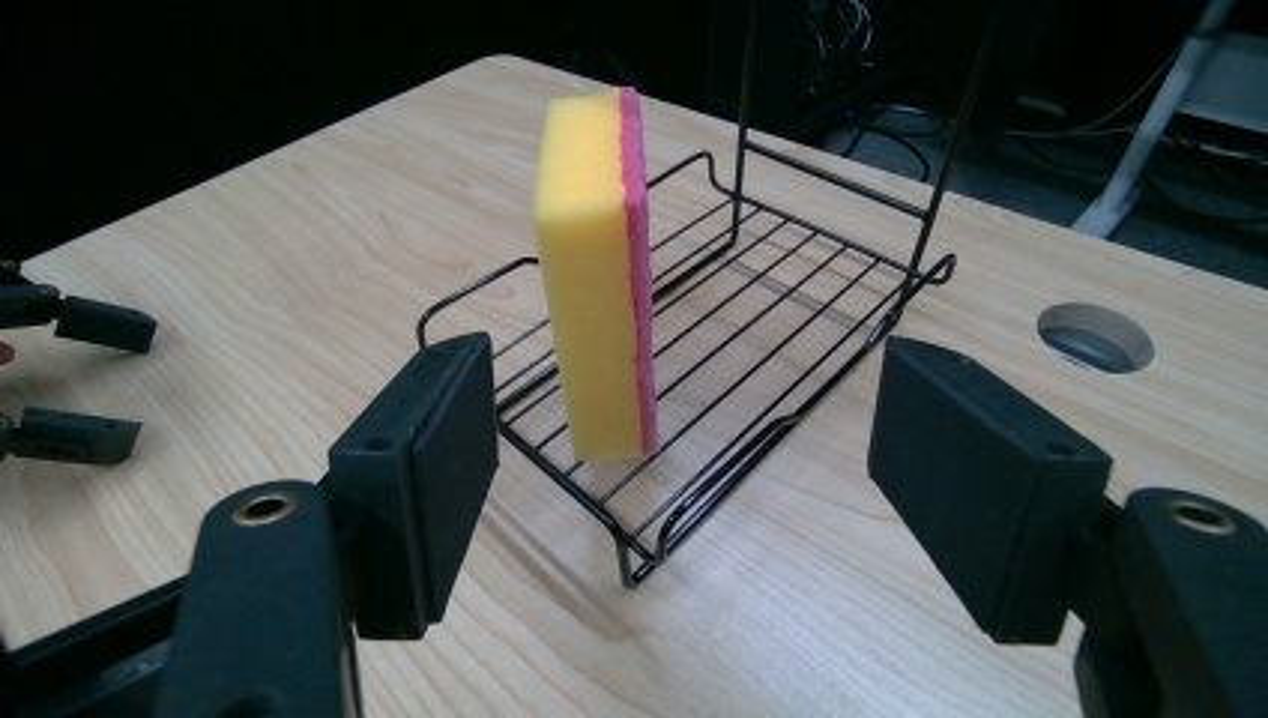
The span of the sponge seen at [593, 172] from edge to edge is 3 centimeters.
